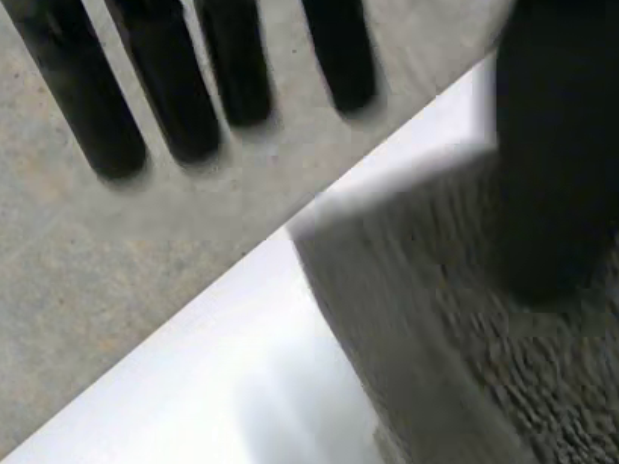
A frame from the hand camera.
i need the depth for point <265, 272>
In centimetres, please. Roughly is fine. 45 centimetres.
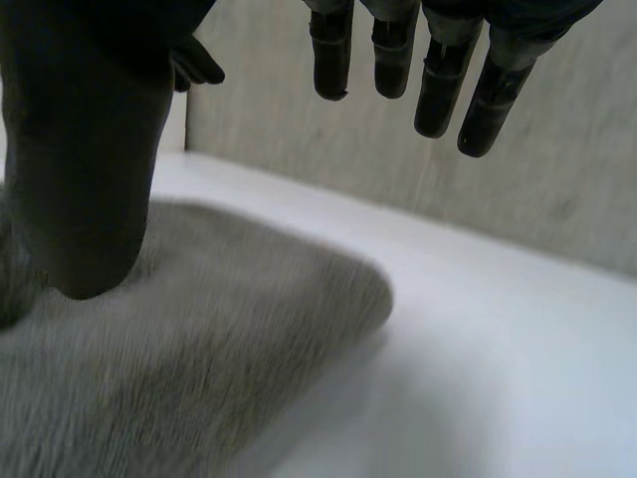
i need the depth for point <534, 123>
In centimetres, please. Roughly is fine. 54 centimetres.
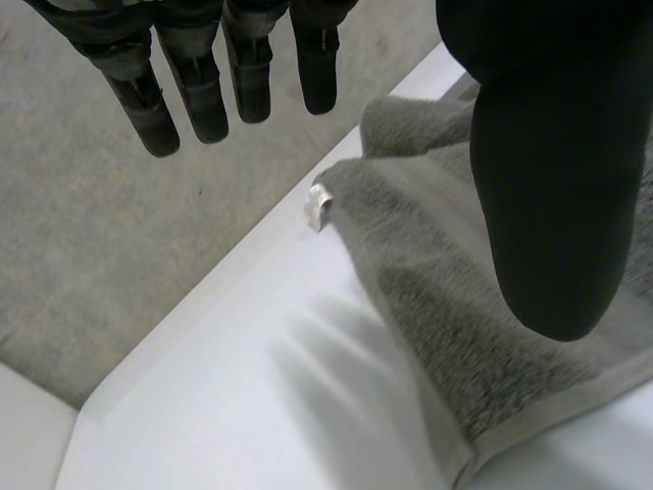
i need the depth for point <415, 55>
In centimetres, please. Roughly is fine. 75 centimetres.
